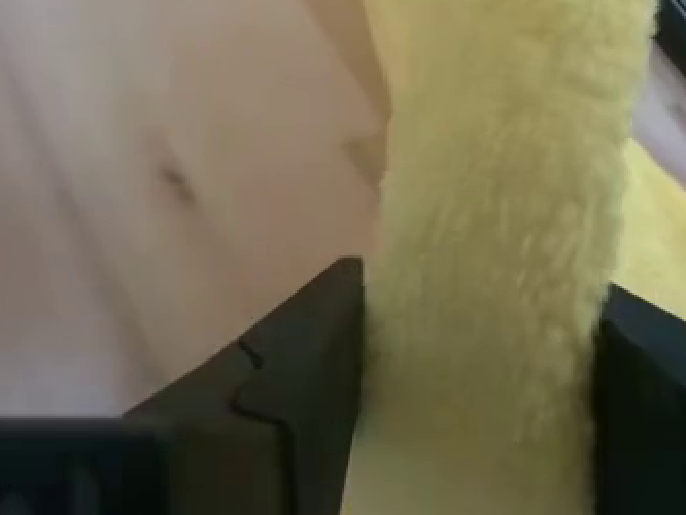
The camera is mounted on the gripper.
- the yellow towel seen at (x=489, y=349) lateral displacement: 0.2cm right.
